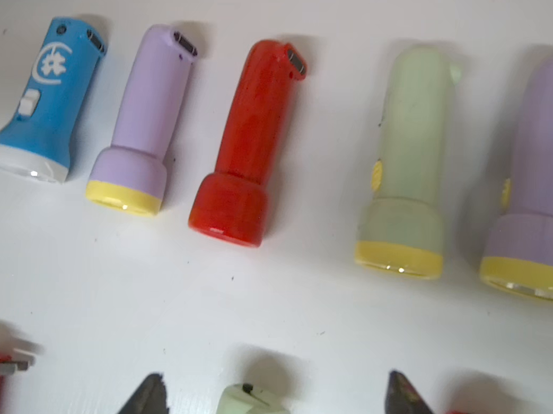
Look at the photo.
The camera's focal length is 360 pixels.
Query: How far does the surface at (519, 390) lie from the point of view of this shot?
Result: roughly 19.0 cm
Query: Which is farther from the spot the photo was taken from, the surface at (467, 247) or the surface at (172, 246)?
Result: the surface at (172, 246)
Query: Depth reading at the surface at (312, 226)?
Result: roughly 22.6 cm
